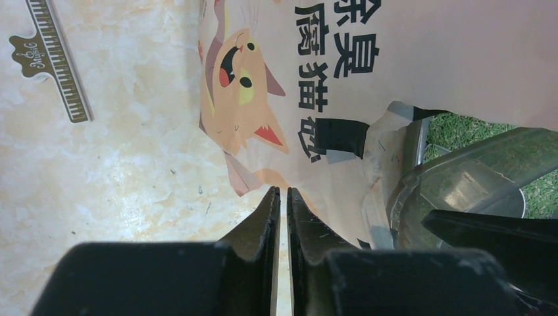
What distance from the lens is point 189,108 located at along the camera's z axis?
324 mm

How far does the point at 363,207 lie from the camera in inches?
6.71

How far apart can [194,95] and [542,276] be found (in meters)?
0.317

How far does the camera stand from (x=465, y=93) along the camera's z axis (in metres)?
0.112

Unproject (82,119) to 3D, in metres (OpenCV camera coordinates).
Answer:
(-0.220, -0.042, 0.308)

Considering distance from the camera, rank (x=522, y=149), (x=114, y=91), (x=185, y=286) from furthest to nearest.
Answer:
(x=114, y=91) > (x=522, y=149) > (x=185, y=286)

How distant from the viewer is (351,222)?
0.179 metres

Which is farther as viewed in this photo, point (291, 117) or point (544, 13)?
point (291, 117)

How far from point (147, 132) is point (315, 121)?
0.233 meters

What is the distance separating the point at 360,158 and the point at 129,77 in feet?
0.914

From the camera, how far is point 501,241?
12.0cm

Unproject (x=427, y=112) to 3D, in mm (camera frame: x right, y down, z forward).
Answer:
(67, -21, 132)

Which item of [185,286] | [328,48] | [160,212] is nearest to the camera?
[185,286]

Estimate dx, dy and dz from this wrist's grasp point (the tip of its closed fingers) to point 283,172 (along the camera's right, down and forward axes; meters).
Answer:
(0.000, -0.009, 0.051)

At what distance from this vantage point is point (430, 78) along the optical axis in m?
0.120

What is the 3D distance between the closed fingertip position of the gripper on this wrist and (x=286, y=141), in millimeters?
52

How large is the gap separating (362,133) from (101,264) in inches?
5.32

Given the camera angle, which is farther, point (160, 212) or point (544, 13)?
point (160, 212)

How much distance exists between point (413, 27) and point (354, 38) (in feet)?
0.092

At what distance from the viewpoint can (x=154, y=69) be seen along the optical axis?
1.029 feet

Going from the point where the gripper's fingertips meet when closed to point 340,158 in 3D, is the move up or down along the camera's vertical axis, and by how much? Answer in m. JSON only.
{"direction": "up", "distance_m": 0.019}

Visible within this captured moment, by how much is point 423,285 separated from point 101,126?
36.4 centimetres

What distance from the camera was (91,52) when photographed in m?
0.304

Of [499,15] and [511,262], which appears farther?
[511,262]

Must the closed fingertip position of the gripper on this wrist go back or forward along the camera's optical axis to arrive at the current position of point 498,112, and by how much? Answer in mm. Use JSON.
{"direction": "back", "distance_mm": 44}

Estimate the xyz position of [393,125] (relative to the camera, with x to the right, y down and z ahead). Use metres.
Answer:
(0.055, -0.017, 0.144)

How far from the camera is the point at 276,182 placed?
0.684 feet
